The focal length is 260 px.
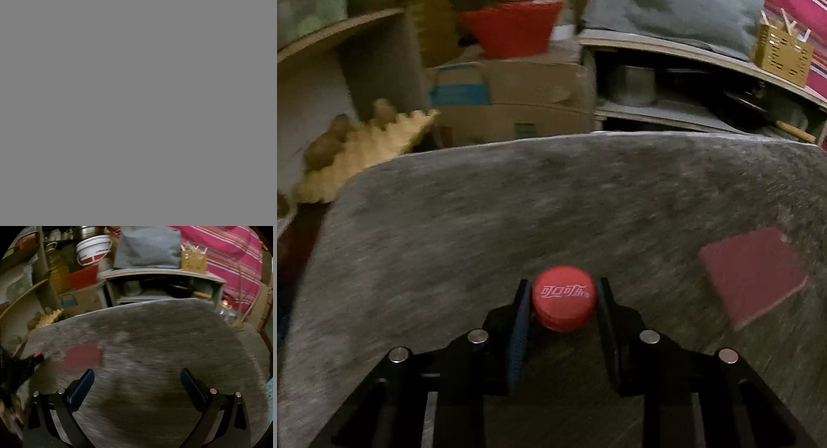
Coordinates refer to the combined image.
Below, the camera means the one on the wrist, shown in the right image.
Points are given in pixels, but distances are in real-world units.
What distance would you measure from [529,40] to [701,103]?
561 millimetres

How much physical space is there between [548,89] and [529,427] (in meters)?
0.505

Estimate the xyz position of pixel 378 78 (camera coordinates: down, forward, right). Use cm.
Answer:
(-33.9, 45.5, -41.4)

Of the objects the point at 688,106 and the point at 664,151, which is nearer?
the point at 664,151

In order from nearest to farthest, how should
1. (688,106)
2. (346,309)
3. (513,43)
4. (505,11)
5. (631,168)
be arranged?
(346,309), (631,168), (505,11), (513,43), (688,106)

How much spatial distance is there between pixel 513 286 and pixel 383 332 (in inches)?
3.57

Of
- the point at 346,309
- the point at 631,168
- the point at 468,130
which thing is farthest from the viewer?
the point at 468,130

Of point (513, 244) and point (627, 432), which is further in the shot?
point (513, 244)

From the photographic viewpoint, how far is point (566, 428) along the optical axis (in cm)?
9.8

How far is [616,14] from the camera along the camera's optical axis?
0.558 metres

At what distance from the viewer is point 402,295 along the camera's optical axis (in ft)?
0.485

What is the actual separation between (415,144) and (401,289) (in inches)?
16.00

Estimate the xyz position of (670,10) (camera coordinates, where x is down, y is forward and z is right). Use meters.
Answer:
(-0.539, 0.455, 0.291)

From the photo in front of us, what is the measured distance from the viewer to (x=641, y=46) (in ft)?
1.506

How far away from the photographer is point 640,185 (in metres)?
0.198

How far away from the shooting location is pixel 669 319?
0.131m

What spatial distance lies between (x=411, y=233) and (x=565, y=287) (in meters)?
0.131

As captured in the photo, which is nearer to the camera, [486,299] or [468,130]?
[486,299]

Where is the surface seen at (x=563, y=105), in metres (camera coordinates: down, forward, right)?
(-0.228, 0.474, 0.021)

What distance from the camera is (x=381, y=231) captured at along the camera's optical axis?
0.183m

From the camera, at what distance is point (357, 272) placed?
0.160m

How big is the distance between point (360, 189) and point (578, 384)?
263mm

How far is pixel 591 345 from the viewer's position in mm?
127
